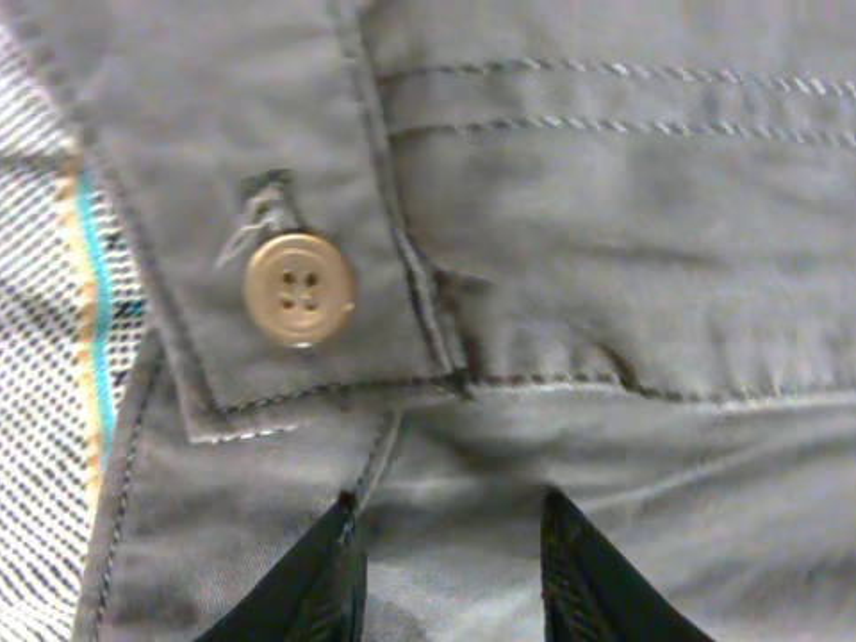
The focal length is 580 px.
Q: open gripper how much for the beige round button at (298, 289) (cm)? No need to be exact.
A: About 2 cm.
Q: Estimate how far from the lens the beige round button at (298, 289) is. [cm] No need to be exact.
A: About 9 cm.
